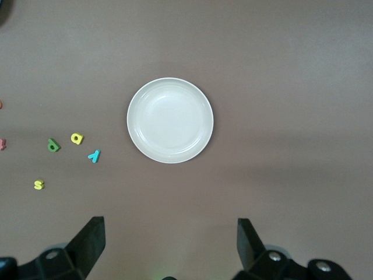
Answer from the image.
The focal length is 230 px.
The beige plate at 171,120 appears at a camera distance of 53.7 cm.
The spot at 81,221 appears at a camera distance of 62.0 cm.
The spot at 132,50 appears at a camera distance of 50.7 cm.
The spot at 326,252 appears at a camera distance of 60.5 cm.
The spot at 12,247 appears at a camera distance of 65.1 cm.
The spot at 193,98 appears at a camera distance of 51.9 cm.
